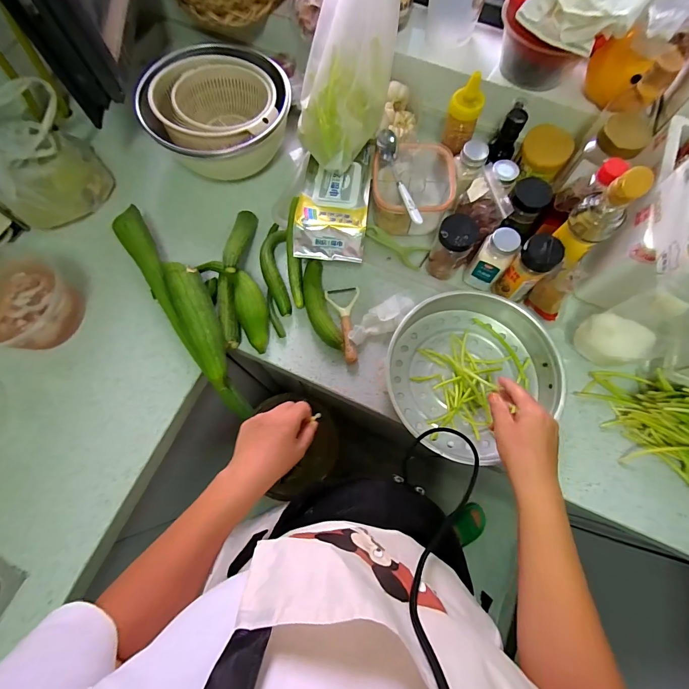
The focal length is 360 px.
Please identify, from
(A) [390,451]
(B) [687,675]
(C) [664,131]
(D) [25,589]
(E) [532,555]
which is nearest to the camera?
(E) [532,555]

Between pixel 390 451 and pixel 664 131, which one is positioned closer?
pixel 664 131

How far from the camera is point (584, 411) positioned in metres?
0.567

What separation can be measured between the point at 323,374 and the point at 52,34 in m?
0.599

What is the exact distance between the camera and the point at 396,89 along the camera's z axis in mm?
662

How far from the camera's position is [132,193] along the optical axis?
26.94 inches

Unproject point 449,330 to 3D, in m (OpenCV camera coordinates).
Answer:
(0.179, -0.024, 0.613)

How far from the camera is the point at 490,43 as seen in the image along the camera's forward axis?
26.15 inches

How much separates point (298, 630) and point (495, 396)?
1.112ft

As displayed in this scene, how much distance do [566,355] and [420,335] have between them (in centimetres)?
24.1

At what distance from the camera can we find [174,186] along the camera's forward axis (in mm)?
696

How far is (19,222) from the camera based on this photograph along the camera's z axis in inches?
25.65

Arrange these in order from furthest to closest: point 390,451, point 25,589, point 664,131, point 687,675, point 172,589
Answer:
point 390,451, point 687,675, point 664,131, point 25,589, point 172,589

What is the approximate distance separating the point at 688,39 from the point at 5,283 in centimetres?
111.0

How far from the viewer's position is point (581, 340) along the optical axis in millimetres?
573

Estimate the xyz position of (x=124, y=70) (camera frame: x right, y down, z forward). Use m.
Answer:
(-0.363, -0.452, 0.592)

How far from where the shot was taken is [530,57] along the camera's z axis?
0.607 m

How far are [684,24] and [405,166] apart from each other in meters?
0.433

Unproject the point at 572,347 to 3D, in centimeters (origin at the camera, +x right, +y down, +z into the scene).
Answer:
(37.8, 0.5, 59.5)

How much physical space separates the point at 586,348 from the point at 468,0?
0.604m

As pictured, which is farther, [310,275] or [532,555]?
[310,275]

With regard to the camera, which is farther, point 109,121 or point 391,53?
point 109,121

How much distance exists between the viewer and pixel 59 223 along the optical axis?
0.665 meters
